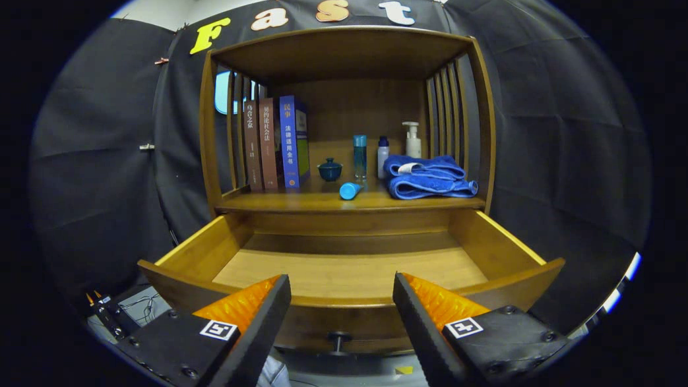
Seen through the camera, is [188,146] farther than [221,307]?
Yes

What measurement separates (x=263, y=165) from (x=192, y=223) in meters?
0.99

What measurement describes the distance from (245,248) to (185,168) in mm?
939

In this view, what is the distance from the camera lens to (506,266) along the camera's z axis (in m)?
0.25

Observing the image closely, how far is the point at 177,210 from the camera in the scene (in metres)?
1.07

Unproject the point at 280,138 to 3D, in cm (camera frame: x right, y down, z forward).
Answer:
(-16.5, -16.5, 53.0)

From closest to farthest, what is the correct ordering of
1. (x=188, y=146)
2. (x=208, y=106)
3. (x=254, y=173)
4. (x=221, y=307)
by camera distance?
(x=221, y=307)
(x=208, y=106)
(x=254, y=173)
(x=188, y=146)

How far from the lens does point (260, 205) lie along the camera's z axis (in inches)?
16.24

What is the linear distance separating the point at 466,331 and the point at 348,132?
68.3 cm

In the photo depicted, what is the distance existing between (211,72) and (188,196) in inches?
41.07

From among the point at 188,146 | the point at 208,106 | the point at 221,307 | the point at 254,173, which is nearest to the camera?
the point at 221,307

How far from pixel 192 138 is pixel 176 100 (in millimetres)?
334

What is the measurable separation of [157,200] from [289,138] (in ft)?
3.68

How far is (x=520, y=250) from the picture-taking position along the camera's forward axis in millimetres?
225

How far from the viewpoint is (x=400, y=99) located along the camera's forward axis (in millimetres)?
632

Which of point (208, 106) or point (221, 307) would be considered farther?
point (208, 106)

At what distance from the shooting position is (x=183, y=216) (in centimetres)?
110.2

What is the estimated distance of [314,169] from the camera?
0.72 metres

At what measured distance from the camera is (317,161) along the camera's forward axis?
0.71m

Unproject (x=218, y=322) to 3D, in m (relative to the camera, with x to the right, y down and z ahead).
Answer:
(-0.057, 0.067, 0.068)

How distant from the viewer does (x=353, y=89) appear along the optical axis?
0.63m

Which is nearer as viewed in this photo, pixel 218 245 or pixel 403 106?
pixel 218 245

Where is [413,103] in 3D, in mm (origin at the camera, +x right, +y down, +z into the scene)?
(230, -343, 633)
